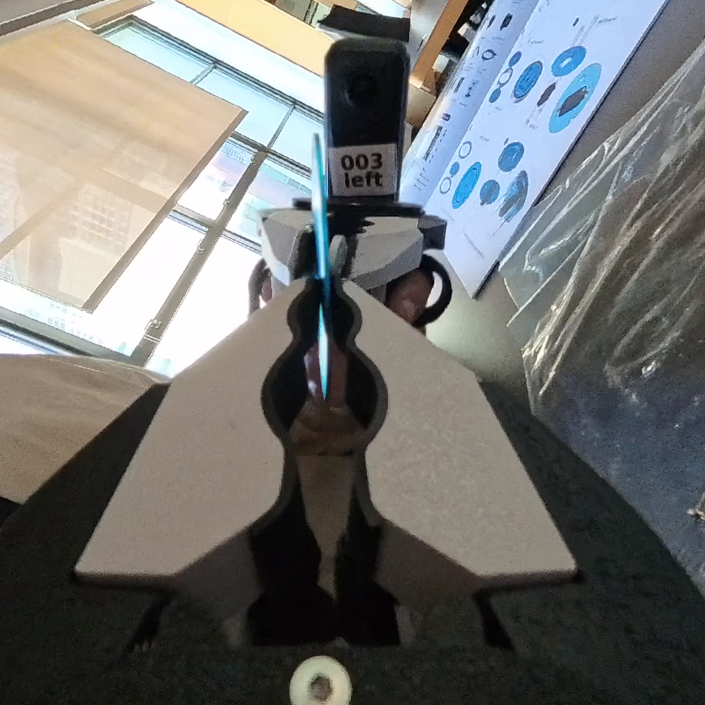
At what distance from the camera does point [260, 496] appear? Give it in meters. 0.074 meters.
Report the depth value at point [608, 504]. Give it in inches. 2.9 inches.
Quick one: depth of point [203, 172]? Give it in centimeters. 337.4 centimeters.
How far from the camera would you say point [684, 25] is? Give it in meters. 0.231 meters.
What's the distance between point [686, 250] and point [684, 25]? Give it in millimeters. 129 millimeters.
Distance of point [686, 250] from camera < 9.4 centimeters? No.
